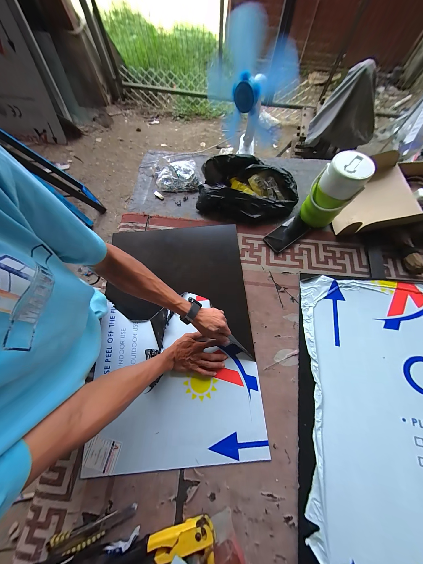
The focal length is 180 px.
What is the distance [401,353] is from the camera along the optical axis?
46.6cm

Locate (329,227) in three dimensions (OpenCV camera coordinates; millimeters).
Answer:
(440, -203, 675)

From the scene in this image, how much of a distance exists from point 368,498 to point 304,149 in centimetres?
138.5

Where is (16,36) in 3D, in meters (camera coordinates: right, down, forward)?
(-1.602, -2.015, 1.479)

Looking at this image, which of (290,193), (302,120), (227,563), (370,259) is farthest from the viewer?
(302,120)

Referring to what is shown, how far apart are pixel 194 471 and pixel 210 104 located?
10.026 ft

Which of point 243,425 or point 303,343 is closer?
point 243,425

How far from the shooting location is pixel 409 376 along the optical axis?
0.445 metres

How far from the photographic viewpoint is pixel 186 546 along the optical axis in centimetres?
36.6

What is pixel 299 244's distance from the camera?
2.113ft

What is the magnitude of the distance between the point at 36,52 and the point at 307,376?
3.086 meters

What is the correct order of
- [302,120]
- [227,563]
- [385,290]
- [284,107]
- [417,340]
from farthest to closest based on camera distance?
1. [284,107]
2. [302,120]
3. [385,290]
4. [417,340]
5. [227,563]

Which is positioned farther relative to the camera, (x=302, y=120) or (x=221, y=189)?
(x=302, y=120)

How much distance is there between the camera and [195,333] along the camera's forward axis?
0.521 m

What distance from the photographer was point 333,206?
555 millimetres

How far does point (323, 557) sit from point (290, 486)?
0.344 feet

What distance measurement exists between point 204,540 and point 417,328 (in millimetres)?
705

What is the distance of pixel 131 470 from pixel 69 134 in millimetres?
2856

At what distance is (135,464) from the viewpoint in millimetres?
432

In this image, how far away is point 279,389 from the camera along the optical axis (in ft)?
1.597

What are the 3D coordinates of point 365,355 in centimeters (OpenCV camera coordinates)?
(41.1, 19.7, 48.2)

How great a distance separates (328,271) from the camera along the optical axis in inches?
23.65

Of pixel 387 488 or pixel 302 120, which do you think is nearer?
pixel 387 488
